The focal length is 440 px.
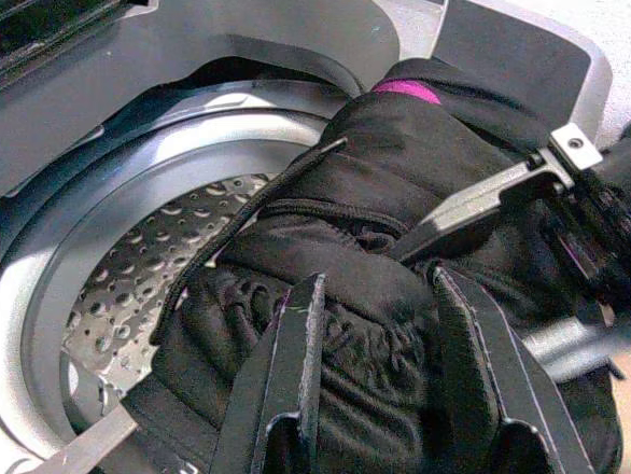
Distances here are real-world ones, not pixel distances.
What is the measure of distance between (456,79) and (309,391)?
0.20m

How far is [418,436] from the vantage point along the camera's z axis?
111 millimetres

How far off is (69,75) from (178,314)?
0.30 meters

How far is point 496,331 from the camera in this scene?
8.1cm

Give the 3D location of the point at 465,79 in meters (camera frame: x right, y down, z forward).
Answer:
(0.078, -0.082, 0.226)

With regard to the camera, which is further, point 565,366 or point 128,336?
point 128,336

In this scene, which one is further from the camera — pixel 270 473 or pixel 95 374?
pixel 95 374

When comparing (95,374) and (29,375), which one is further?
(95,374)

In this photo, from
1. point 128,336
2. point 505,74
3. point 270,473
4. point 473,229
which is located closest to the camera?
point 270,473

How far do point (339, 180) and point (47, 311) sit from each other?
363mm

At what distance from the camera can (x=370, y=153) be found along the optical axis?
19.2 cm

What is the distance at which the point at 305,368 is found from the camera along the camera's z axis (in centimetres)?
7.6

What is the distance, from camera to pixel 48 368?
395 mm

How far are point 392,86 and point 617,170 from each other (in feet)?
0.43

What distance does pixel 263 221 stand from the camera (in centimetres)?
18.0

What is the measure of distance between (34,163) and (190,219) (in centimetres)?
23.9

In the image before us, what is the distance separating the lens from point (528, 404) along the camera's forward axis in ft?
0.22

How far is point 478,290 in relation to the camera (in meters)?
0.09

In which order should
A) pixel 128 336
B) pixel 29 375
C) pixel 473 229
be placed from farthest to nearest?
pixel 128 336 → pixel 29 375 → pixel 473 229

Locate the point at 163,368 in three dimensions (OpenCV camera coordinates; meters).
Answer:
(-0.048, 0.041, 0.139)

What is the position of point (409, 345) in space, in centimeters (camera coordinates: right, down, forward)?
(2.6, 3.0, 12.2)

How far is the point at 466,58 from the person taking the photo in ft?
0.96

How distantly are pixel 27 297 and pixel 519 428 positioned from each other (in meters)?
0.43
